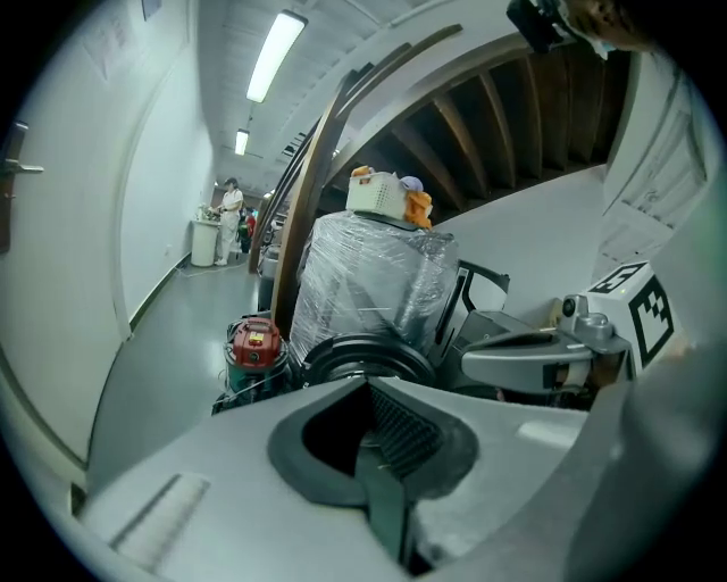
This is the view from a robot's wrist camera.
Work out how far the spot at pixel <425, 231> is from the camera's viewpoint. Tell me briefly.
Roughly 514 millimeters from the viewpoint.
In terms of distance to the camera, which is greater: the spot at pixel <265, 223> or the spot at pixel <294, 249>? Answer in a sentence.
That would be the spot at pixel <265, 223>.
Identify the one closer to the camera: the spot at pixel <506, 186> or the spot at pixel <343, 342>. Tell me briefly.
The spot at pixel <343, 342>, by the look of it.
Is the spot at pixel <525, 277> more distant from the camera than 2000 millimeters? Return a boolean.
False
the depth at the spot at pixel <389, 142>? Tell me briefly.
Roughly 796 millimeters from the viewpoint.
